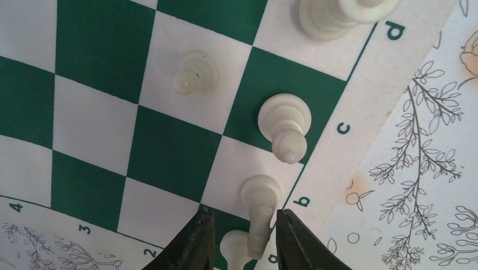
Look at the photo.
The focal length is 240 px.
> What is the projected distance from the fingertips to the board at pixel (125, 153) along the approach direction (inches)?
0.9 in
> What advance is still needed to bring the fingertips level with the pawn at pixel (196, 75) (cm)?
0.6 cm
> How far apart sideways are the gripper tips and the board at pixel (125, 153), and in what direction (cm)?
left by 5.4 cm
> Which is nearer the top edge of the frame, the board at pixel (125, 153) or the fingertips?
the board at pixel (125, 153)
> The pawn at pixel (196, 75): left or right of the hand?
left
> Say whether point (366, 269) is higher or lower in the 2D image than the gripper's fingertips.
lower
